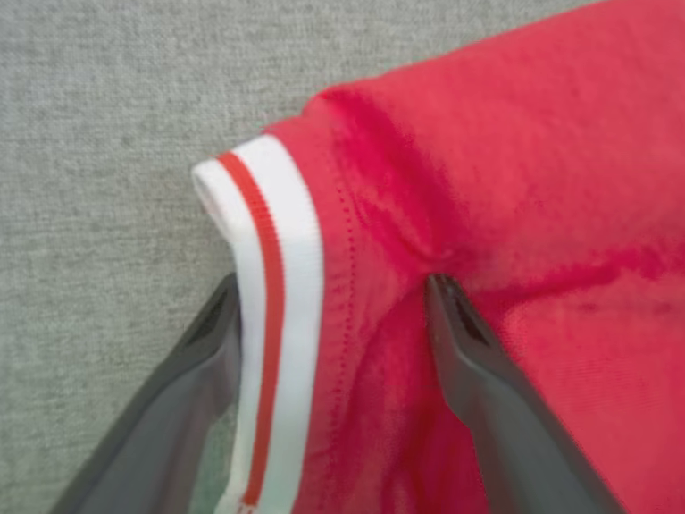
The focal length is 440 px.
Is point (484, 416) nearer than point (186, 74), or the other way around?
point (484, 416)

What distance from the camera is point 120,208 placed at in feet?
0.296

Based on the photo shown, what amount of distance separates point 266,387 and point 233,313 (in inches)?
0.64

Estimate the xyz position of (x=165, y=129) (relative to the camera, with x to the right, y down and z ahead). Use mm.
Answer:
(-39, -28, 94)

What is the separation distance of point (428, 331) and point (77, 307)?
0.075 m

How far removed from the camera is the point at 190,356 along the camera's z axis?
3.05 inches

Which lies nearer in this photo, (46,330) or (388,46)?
(46,330)

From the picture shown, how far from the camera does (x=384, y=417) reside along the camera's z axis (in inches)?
3.72

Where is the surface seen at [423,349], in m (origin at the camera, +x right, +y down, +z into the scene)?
(0.019, 0.021, 0.101)

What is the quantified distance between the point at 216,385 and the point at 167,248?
3.2cm

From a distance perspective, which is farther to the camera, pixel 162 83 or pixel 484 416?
pixel 162 83

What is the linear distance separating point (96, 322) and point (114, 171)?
3.2 centimetres

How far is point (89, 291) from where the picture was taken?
0.088m

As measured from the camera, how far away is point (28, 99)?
0.291 feet

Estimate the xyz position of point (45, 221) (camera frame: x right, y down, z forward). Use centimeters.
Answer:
(-6.1, -0.7, 8.7)

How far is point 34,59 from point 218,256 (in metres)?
0.058

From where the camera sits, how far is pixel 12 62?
8.9 cm

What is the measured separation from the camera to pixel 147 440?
64 mm

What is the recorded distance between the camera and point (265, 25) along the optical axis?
101 millimetres

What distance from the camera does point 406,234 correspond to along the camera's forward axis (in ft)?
0.316

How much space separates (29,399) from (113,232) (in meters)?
0.038
